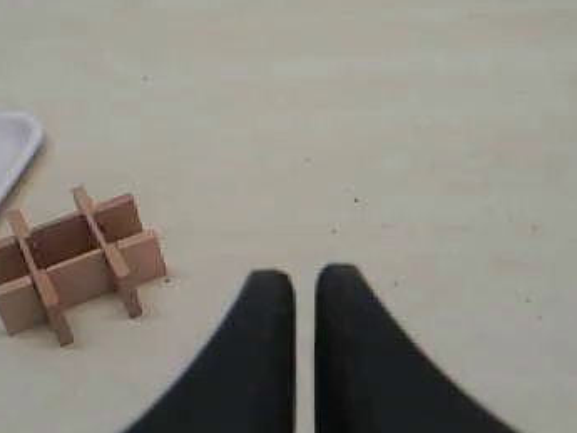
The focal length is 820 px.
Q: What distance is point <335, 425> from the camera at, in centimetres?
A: 9.3 cm
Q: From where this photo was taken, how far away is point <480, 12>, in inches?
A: 21.5 in
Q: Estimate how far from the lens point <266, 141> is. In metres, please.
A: 0.461 m
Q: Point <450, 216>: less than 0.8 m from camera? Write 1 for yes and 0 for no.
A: 1
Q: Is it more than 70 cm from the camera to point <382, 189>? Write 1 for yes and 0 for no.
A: 0
